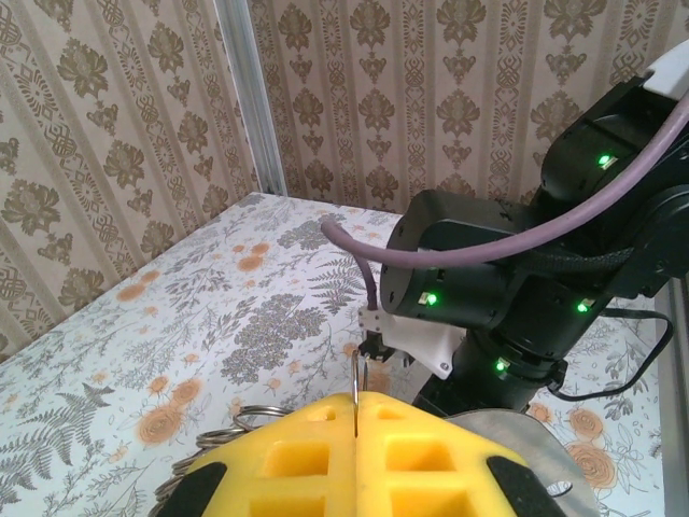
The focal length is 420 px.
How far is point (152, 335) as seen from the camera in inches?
21.28

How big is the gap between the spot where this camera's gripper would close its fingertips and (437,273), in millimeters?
126

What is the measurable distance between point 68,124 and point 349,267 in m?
0.43

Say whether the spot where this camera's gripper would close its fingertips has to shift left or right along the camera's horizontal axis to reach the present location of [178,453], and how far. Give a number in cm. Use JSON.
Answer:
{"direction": "left", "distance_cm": 16.4}

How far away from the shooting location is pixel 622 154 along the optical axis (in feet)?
0.64

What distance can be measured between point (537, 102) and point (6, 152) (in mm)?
689

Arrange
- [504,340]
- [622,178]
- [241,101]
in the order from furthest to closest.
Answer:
[241,101] → [504,340] → [622,178]

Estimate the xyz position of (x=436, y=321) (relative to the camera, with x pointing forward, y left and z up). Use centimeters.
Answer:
(22.6, -4.8, -3.4)

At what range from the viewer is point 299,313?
545 millimetres

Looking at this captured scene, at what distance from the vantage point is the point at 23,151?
20.28 inches

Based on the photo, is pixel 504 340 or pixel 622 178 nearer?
pixel 622 178

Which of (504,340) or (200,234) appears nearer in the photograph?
(504,340)

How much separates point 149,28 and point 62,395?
0.53 metres

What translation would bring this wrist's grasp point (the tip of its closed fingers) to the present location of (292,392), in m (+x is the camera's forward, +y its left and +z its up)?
(0.348, 0.061, -0.106)

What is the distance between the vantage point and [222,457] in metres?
0.07

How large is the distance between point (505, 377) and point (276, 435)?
21.8cm

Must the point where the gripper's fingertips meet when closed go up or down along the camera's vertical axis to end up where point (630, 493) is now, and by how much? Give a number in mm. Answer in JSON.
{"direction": "down", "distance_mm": 149}

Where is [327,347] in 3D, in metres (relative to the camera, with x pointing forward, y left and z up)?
(0.490, 0.024, -0.103)

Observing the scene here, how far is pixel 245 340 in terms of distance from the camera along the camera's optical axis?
51.4 centimetres

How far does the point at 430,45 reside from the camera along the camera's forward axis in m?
0.62

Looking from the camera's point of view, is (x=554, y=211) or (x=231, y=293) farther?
(x=231, y=293)

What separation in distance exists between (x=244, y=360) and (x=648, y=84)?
44.0 cm

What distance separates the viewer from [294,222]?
751 mm

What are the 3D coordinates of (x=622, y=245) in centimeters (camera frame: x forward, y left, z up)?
(19.3, -12.8, 0.7)

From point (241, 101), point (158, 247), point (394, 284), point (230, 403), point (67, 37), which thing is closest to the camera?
point (394, 284)

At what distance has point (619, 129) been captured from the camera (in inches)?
8.02

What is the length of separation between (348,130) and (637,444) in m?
0.62
